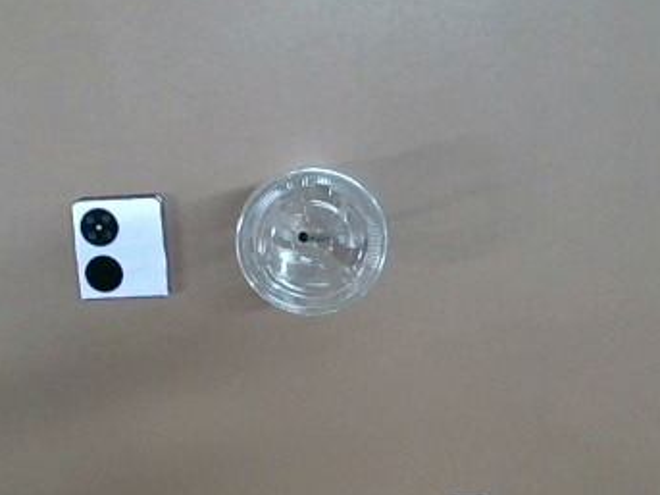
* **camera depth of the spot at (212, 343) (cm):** 64.2
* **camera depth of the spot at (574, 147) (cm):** 62.0
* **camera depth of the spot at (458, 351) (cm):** 65.3
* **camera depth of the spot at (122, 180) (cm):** 60.7
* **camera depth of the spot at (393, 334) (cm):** 64.8
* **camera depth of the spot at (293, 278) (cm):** 48.9
